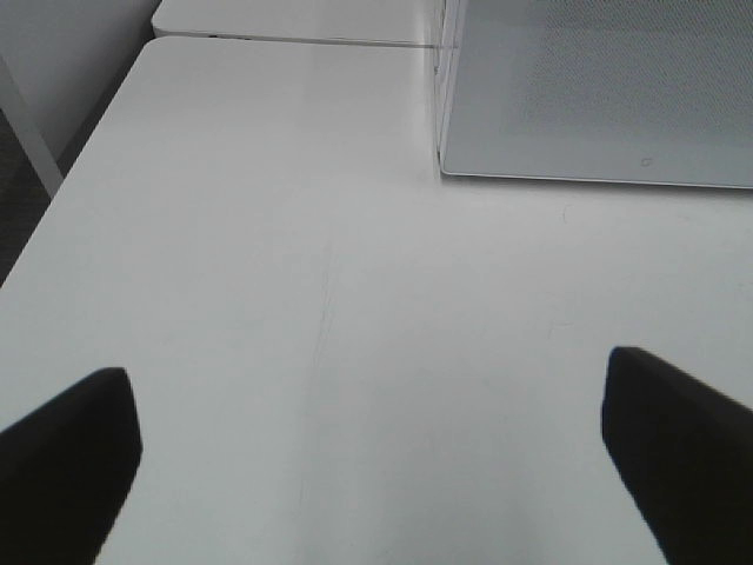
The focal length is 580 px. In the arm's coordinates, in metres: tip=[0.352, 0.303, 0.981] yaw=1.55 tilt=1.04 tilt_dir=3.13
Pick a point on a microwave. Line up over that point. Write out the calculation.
Microwave: at (600, 95)
Where the gripper would land: below the picture
Offset right in the picture ≈ 0.178 m
Offset up in the picture ≈ 0.334 m
Picture right, in the arm's axes = (cos(yaw), sin(yaw)) = (cos(1.55), sin(1.55)) = (0.021, 1.000)
Picture up, in the arm's axes = (-sin(yaw), cos(yaw)) = (-1.000, 0.021)
Move = offset right * picture right + offset up * picture up = 0.178 * (0.021, 1.000) + 0.334 * (-1.000, 0.021) = (-0.330, 0.185) m
New position = tip + move = (0.352, 0.303) + (-0.330, 0.185) = (0.022, 0.488) m
Distance to move = sqrt((-0.330)^2 + 0.185^2) = 0.378 m
Lined up before moving (within 0.02 m)? 0.378 >= 0.02, so no
